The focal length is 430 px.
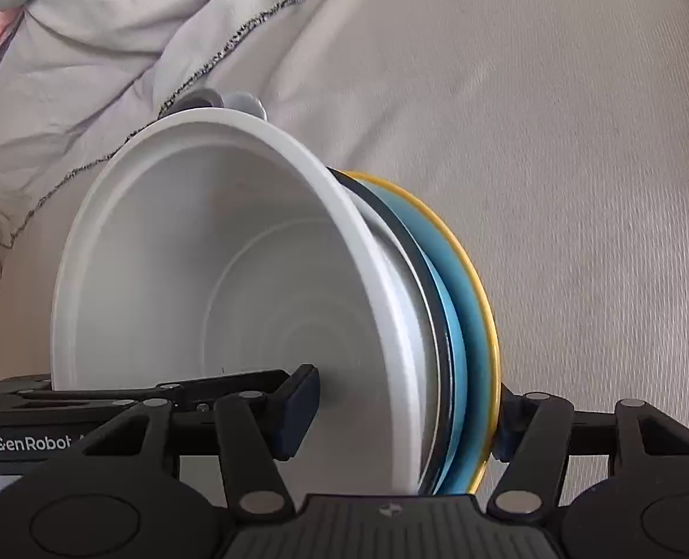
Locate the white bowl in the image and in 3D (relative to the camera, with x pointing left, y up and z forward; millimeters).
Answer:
(222, 276), at (45, 1, 156)

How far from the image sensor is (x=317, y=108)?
0.289 metres

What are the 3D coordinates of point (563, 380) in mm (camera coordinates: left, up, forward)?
(-86, -41, 155)

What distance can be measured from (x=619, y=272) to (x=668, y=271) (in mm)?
21

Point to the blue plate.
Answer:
(473, 322)

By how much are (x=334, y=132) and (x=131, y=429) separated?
23.2 centimetres

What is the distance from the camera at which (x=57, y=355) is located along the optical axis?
0.130 meters

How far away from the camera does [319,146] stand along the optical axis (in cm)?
27.4

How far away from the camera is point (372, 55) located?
27.4 cm

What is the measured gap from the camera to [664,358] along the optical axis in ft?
0.431

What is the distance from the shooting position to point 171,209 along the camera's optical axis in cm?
13.6

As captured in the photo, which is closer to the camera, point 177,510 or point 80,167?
point 177,510

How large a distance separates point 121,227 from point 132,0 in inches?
20.85

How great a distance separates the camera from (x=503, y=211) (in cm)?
18.9

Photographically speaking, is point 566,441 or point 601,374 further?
point 601,374

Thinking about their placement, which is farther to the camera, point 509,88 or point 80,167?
point 80,167

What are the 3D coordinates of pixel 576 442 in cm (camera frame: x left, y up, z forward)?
(-5.0, -3.6, 8.1)

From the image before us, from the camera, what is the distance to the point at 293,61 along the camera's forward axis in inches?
12.71

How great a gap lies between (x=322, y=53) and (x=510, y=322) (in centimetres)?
25.2
